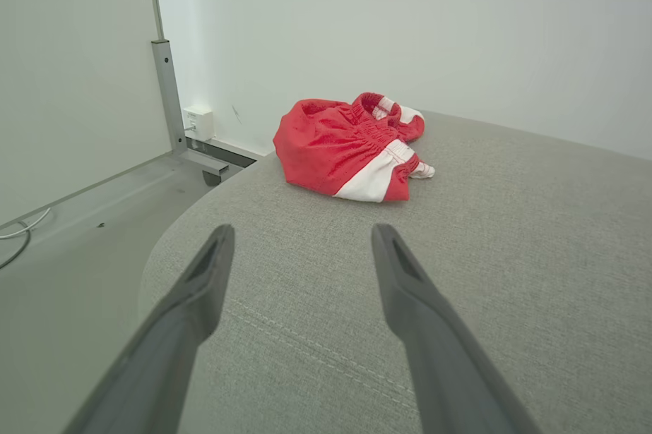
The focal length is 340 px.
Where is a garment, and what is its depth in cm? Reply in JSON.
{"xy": [352, 147], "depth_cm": 31.9}
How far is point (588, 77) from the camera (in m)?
0.566
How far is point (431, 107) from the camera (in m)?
0.720
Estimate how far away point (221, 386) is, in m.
0.236
